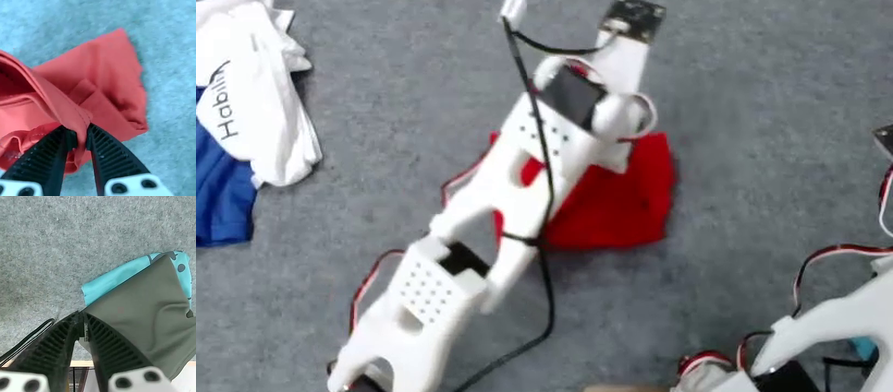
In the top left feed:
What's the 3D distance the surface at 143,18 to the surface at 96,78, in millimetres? 88 millimeters
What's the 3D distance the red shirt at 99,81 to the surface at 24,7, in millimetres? 118 millimeters
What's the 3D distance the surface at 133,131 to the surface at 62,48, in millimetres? 123 millimeters
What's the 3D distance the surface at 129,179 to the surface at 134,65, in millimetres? 159 millimeters
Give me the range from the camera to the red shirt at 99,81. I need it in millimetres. 211 millimeters
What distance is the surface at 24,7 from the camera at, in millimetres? 203 millimeters
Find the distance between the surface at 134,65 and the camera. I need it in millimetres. 216 millimeters
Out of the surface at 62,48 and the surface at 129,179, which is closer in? The surface at 129,179
